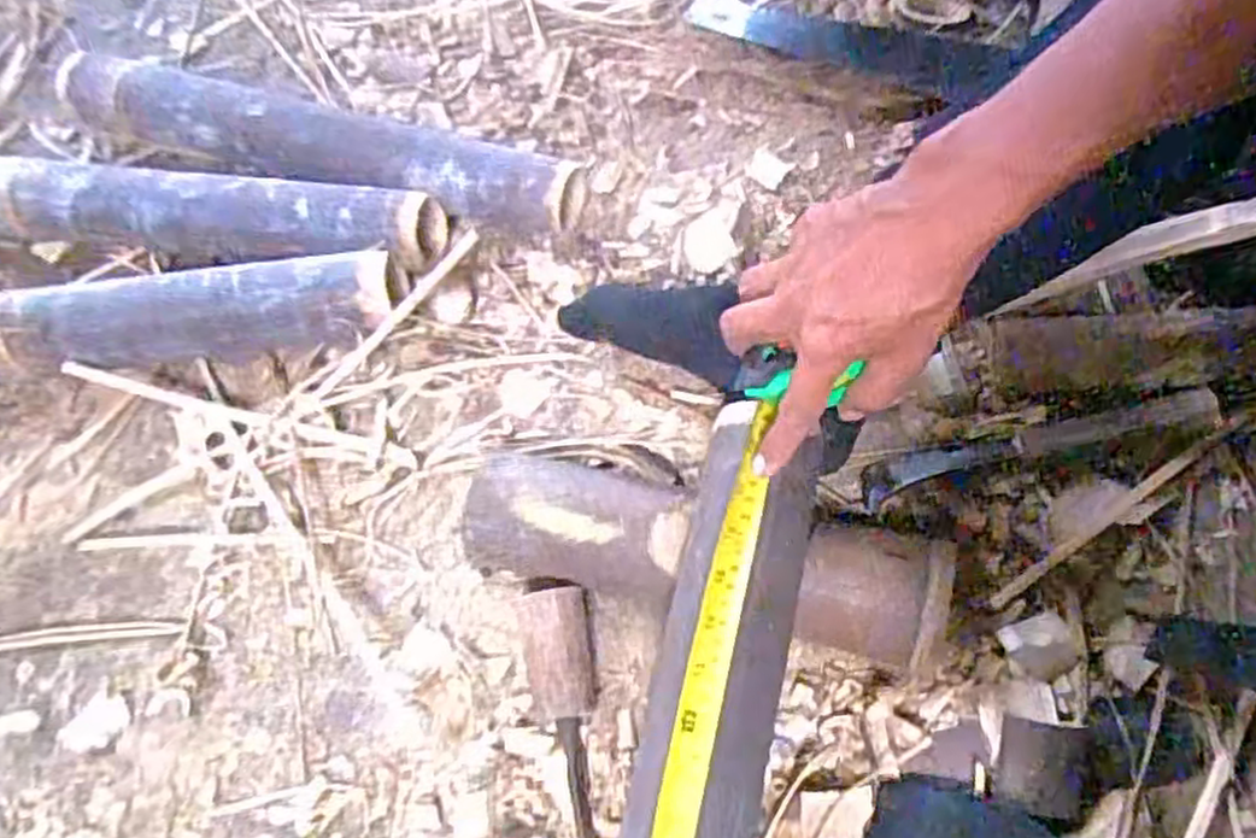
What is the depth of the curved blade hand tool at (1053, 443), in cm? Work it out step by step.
Edge pixels: (862, 488), (1218, 398)
Actual size across the line of sight ≈ 25.3 cm
Size in pixels = √((1218 − 862)² + (488 − 398)²) = 367 px
Focal length ≈ 890 px
Depth = focal length × actual size / size in pixels = 890 × 25.3 / 367 = 61.4 cm
